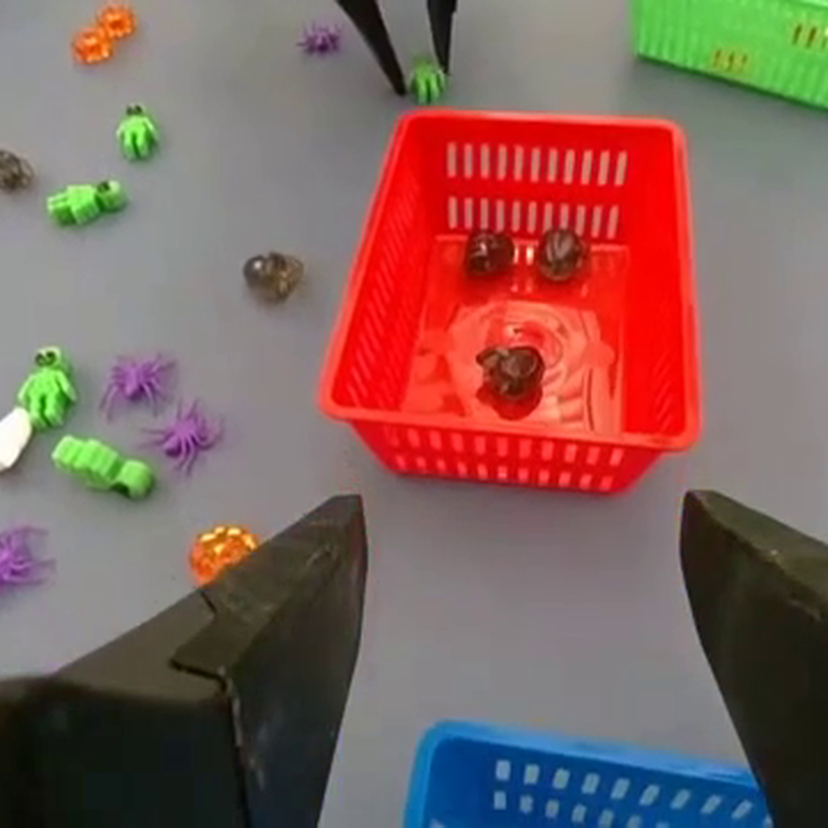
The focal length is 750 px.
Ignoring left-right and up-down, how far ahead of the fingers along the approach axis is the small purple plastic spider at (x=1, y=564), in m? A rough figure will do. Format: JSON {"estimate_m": 0.13}
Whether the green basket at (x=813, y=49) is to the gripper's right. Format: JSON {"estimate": true}
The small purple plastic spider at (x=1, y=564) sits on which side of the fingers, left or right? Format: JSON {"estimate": "left"}
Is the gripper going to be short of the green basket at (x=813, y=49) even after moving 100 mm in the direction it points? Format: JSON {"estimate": true}
